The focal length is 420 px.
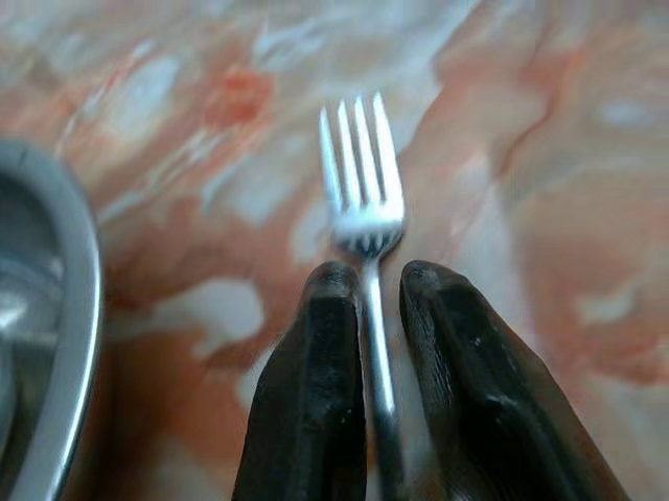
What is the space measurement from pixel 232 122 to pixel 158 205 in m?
0.046

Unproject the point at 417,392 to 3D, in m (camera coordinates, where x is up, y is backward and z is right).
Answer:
(-0.033, -0.096, 0.019)

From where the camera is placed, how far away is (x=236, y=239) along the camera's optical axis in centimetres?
13.5

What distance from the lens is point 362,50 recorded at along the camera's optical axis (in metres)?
0.179

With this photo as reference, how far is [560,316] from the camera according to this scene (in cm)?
10.0

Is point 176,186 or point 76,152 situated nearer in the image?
point 176,186

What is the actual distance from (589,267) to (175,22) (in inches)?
9.69

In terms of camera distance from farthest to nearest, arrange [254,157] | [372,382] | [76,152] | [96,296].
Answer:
[76,152] → [254,157] → [372,382] → [96,296]

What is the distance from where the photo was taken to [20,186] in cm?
10.2

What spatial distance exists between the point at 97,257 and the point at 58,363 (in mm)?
21

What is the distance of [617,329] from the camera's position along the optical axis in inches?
3.78

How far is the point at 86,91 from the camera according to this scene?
0.219m

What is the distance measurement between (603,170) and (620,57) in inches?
2.15

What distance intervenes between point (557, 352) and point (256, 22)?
0.677ft

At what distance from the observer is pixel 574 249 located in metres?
0.109

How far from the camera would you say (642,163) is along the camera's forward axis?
122mm

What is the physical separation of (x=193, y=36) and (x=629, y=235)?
0.222 metres

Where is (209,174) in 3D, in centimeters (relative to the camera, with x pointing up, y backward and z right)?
(2.7, -15.7, -4.7)

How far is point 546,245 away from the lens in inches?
4.39

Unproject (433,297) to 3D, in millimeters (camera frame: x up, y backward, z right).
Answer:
(-9, -79, 18)

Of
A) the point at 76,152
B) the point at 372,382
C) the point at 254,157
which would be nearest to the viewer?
the point at 372,382

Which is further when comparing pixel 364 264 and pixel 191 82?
pixel 191 82

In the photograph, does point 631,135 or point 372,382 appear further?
point 631,135
